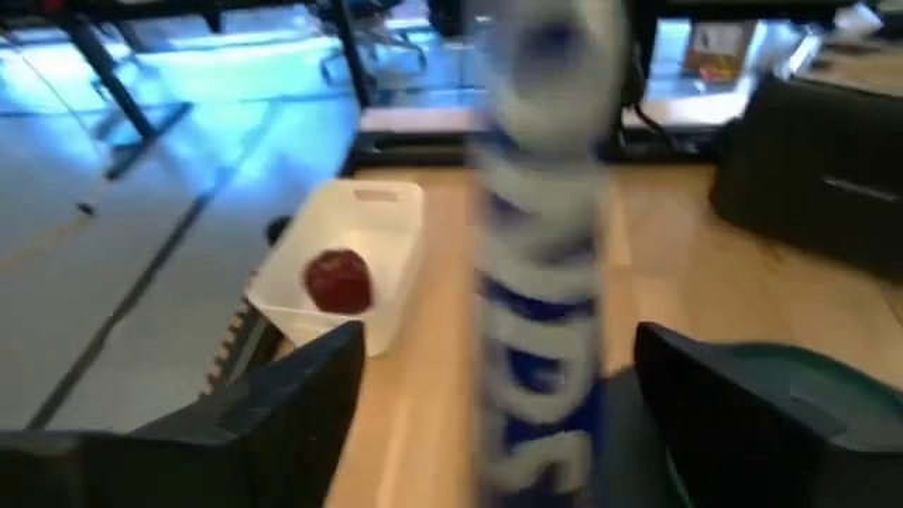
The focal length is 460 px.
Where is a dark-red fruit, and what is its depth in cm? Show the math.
Pixel: (339, 280)
Edge pixels: (304, 282), (371, 282)
Span in the image = 371 − 304 = 67 px
Actual span ≈ 6.7 cm
Distance from the camera = focal length × actual span / span in the image = 460 × 6.7 / 67 = 46.0 cm
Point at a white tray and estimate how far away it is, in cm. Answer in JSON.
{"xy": [388, 212], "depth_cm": 57.3}
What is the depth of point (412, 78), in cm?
275.5
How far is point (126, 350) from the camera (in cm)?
161.1
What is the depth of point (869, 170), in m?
0.41
